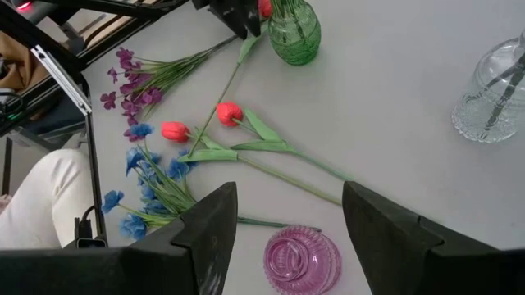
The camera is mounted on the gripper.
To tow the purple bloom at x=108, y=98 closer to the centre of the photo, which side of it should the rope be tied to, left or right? right
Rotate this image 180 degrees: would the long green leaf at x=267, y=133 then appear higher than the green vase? yes
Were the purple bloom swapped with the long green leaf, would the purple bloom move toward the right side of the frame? yes
